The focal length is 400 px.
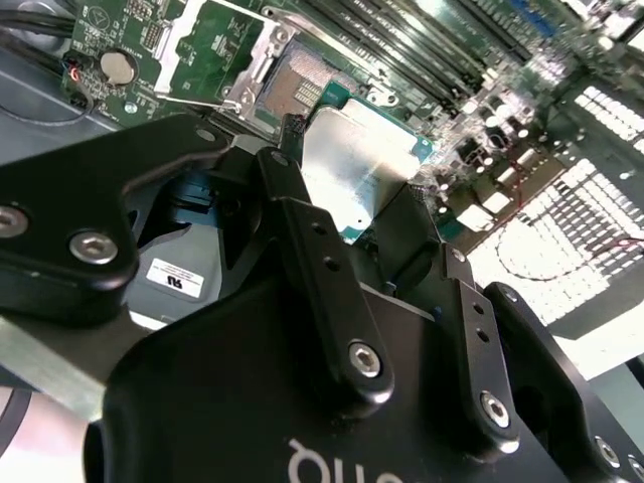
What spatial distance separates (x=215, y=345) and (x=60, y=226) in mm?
31

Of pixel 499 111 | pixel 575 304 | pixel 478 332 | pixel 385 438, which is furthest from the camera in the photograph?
pixel 499 111

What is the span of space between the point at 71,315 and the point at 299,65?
229 mm

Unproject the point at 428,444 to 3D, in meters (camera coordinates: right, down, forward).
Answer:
(0.019, 0.036, 0.069)

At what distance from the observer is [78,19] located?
23.9 centimetres

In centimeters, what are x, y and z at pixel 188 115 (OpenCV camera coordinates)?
(-3.7, -3.5, 11.1)

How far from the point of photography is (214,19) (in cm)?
24.0

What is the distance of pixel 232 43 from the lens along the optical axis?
0.815ft

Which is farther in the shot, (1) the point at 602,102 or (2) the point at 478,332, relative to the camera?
(1) the point at 602,102

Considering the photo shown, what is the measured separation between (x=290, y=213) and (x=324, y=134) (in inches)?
2.39

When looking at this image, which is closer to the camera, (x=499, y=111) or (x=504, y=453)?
(x=504, y=453)

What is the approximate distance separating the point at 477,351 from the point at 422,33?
0.721ft

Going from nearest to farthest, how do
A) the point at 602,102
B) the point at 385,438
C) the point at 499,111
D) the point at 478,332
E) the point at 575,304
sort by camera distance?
1. the point at 385,438
2. the point at 478,332
3. the point at 575,304
4. the point at 602,102
5. the point at 499,111

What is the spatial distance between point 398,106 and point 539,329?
0.200 metres

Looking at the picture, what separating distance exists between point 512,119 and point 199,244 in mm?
232

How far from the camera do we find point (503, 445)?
0.069 m

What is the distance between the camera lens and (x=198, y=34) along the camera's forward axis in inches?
9.64

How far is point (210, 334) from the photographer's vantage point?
0.066m

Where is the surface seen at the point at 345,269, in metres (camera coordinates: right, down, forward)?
(0.005, 0.006, 0.085)

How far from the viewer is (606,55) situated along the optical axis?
7.74 inches

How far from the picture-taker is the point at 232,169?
112 millimetres

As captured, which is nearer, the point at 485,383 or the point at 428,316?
the point at 485,383

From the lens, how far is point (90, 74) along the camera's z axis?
0.854 ft
